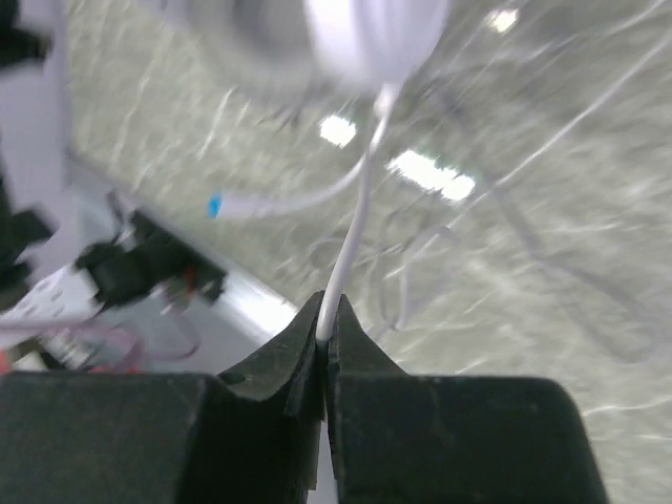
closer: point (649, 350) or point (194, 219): Point (649, 350)
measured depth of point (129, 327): 0.800 m
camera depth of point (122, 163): 0.642 m
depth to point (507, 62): 0.327 m
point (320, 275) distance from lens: 0.503 m
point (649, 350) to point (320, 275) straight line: 0.331 m
